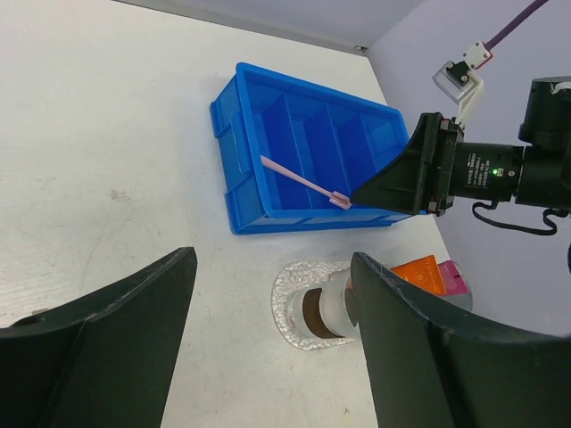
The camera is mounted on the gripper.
How far does the blue compartmented bin located at (266, 200) sit from the gripper fingertips? Give it in cm. Leave out the unit. -> 23.2
